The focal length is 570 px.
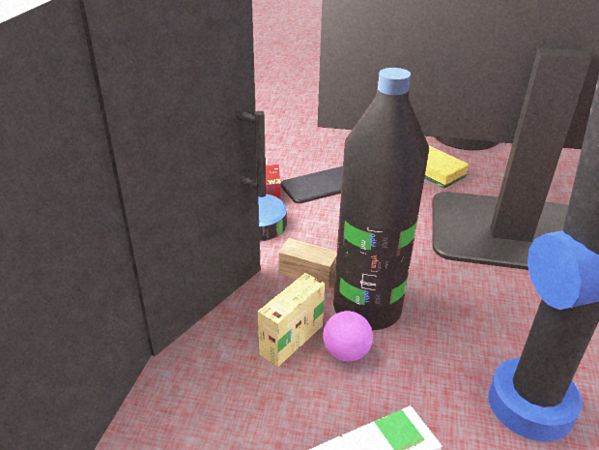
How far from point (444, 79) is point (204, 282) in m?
0.404

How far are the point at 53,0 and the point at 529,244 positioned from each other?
2.283 feet

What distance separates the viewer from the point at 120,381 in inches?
23.54

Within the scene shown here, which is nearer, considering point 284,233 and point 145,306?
point 145,306

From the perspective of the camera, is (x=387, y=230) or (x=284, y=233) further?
(x=284, y=233)

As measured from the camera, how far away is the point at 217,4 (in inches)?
21.25

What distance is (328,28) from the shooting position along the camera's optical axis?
739 millimetres

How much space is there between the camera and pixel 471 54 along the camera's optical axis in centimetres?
72.9

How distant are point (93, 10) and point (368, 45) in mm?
404

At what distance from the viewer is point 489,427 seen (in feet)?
1.980

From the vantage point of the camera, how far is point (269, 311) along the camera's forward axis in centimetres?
62.9

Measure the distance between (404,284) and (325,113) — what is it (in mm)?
273

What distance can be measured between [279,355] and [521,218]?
1.337ft

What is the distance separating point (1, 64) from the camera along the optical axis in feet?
1.177

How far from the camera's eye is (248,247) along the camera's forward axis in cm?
74.4

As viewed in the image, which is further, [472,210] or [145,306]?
[472,210]

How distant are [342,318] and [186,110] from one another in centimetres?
28.5

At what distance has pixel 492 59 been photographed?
72.8 cm

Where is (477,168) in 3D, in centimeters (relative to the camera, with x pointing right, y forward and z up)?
(31.3, 102.7, 9.9)

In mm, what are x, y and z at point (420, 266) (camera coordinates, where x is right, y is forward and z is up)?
(169, 809, -58)

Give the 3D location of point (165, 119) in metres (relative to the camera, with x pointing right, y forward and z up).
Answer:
(-0.128, 0.538, 0.101)
